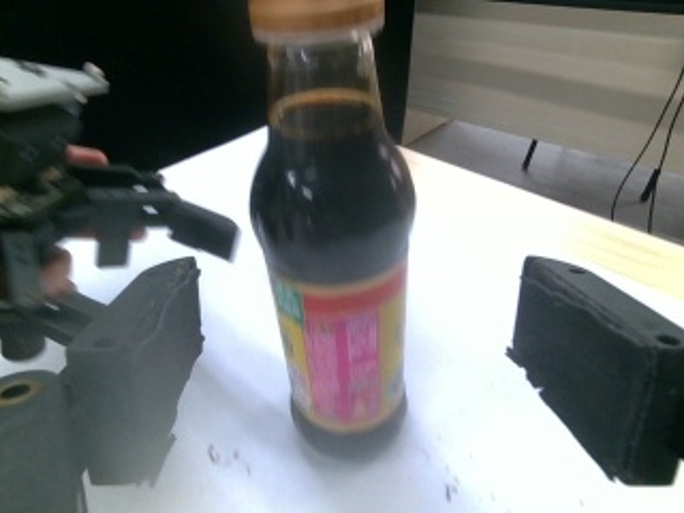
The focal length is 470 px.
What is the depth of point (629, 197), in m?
1.61
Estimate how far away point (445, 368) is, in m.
0.30
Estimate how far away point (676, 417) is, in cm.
6.8
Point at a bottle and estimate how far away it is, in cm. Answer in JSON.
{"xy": [334, 266], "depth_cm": 16.8}
